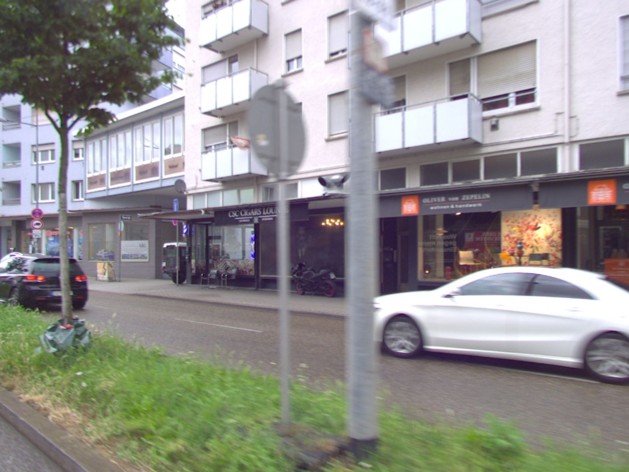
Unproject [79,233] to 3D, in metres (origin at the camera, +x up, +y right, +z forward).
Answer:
(0.16, -16.61, 33.52)

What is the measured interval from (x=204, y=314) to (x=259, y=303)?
8.29ft

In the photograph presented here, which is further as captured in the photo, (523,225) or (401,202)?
(523,225)

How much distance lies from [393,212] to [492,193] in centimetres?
267

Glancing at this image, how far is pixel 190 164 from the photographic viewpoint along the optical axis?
73.0 ft

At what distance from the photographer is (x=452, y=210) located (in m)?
11.6

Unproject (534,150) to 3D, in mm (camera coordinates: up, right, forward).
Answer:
(2237, 5949, 12570)

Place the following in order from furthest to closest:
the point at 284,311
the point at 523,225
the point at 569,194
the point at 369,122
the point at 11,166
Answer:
the point at 11,166 → the point at 523,225 → the point at 284,311 → the point at 569,194 → the point at 369,122

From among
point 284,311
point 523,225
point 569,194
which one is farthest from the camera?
point 523,225

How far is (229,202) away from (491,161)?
37.4 feet

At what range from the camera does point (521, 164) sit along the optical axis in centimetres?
1276

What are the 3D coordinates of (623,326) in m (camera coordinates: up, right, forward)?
(-1.04, 3.65, 5.44)

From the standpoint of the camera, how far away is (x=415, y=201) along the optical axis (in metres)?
12.3

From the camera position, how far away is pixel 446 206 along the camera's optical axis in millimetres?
11678

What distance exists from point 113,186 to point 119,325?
2015 cm

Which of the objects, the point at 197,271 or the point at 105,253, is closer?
the point at 197,271

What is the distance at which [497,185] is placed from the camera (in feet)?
35.7

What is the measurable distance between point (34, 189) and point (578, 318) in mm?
38102

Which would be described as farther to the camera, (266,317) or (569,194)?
(266,317)

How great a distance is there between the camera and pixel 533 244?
14211 millimetres

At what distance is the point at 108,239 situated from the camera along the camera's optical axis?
29.8m

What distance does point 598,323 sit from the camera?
5.57 meters

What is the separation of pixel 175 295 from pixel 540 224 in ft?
44.2
